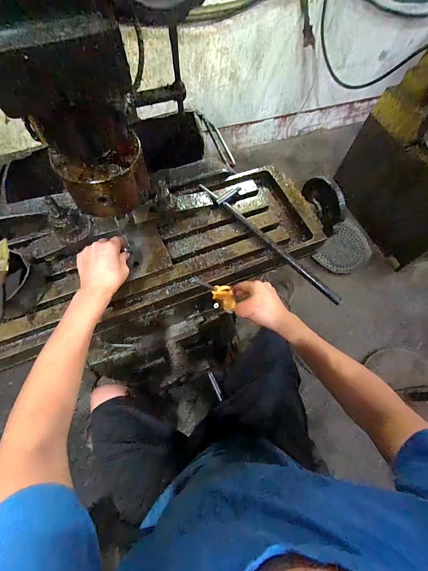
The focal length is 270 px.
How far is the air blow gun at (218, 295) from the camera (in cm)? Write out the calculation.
Opposite edges: (191, 282), (235, 302)
Physical size across the view ≈ 9.6 cm
Apparent size = √((235 - 191)² + (302 - 282)²) = 48 px
Depth = focal length · physical size / apparent size = 270 · 9.6 / 48 = 54.0 cm
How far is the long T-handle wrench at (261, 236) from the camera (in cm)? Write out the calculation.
Opposite edges: (200, 183), (341, 302)
Physical size across the view ≈ 38.7 cm
Apparent size = √((341 - 200)² + (302 - 183)²) = 185 px
Depth = focal length · physical size / apparent size = 270 · 38.7 / 185 = 56.5 cm
